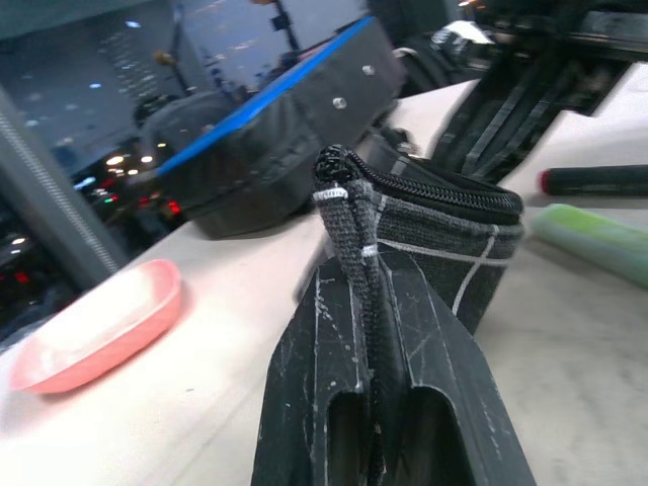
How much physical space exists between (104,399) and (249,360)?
0.121 metres

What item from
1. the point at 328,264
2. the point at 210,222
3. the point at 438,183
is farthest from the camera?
the point at 210,222

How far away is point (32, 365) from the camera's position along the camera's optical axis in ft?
1.062

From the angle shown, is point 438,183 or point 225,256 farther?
point 225,256

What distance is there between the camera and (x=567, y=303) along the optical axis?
0.190m

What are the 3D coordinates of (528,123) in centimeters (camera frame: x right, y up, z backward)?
(8.0, 5.1, -15.7)

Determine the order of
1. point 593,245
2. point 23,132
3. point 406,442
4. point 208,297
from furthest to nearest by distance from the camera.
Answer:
point 23,132 > point 208,297 > point 593,245 > point 406,442

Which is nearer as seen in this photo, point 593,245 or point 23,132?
point 593,245

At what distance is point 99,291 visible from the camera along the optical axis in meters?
0.397

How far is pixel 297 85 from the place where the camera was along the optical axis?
41.8cm

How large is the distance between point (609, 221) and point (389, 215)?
0.166 m

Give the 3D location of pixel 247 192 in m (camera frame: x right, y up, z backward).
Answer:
(-0.078, 0.058, -0.404)

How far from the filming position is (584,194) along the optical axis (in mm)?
256

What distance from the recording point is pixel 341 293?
0.236ft

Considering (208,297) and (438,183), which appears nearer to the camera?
(438,183)

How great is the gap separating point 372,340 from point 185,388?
0.739 ft

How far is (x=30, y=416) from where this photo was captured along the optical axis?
0.308 meters

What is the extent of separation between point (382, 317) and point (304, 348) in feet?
0.047

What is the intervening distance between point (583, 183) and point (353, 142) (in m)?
0.273

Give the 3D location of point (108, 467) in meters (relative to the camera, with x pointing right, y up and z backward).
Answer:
(-0.121, -0.121, -0.224)

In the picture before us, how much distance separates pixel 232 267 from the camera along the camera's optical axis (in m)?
0.400

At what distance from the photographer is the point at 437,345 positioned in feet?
0.206

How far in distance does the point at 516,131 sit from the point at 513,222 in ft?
0.165
